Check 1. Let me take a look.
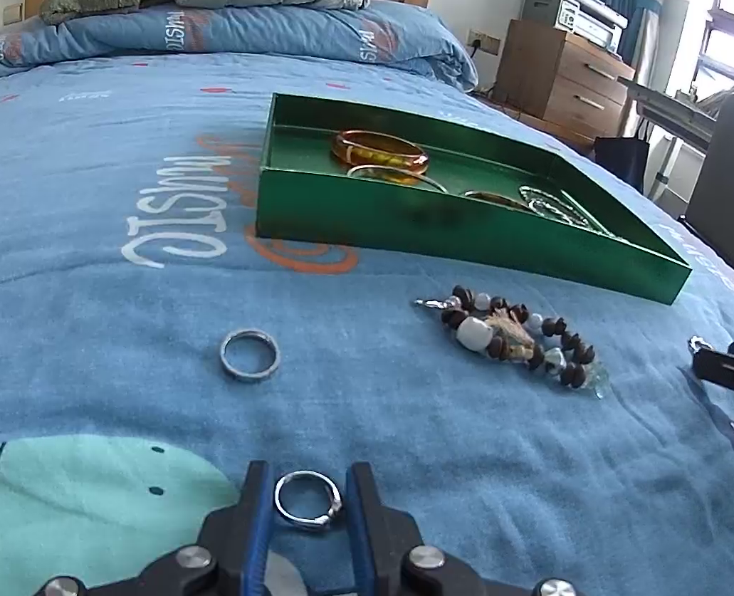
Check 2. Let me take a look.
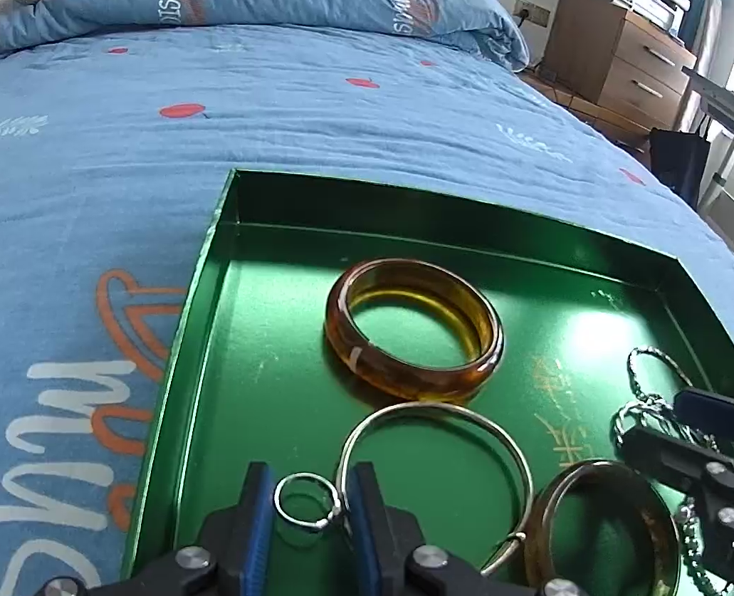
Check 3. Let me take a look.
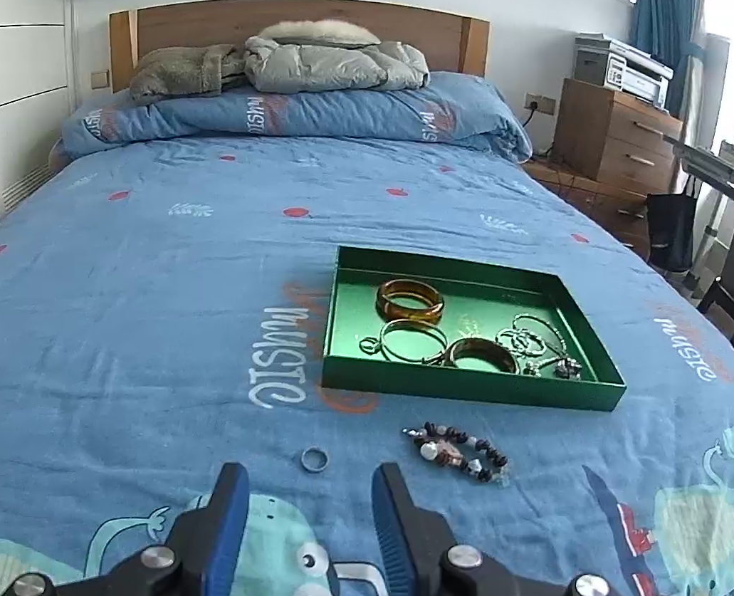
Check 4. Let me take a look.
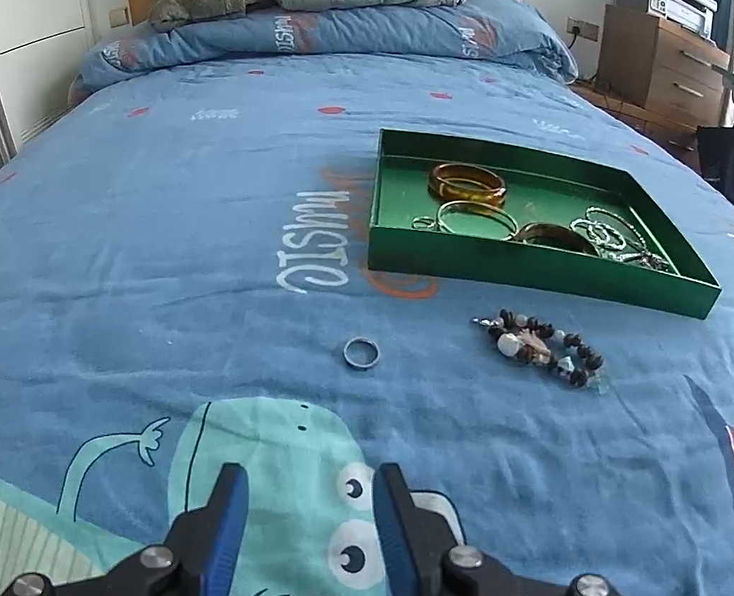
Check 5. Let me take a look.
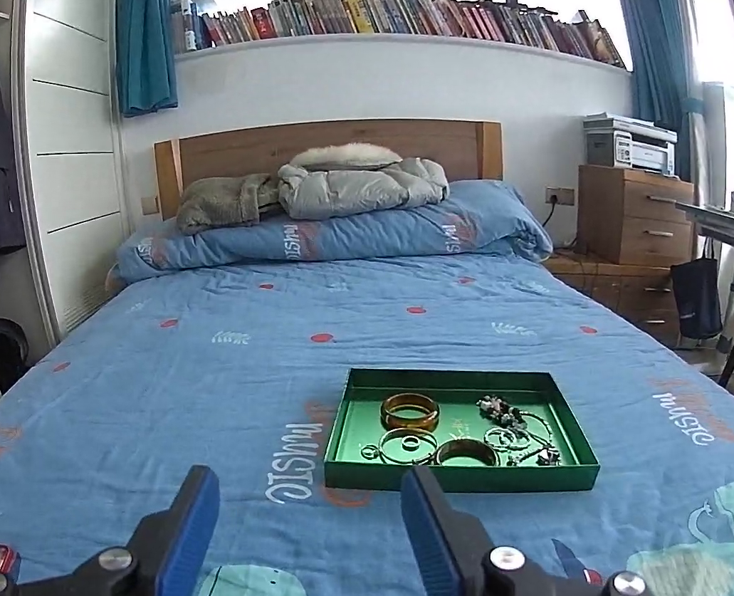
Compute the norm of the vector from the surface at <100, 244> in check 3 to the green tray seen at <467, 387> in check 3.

56.0 cm

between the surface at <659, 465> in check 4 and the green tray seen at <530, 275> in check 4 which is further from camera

the green tray seen at <530, 275> in check 4

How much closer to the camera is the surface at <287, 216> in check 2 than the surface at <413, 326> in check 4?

4.3 cm

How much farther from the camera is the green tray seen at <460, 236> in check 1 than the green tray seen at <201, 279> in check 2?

7.3 cm

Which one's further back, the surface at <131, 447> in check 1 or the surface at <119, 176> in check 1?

the surface at <119, 176> in check 1

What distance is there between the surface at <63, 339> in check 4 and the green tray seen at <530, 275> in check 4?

32.8 cm

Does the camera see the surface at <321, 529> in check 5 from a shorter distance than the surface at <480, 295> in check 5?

yes

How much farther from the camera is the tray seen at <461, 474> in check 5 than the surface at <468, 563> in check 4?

33.5 cm

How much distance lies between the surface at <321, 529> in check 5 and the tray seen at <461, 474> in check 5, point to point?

14.9 cm

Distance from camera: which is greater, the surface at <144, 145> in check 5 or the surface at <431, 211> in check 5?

the surface at <144, 145> in check 5

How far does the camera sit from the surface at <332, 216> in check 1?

20.4 cm

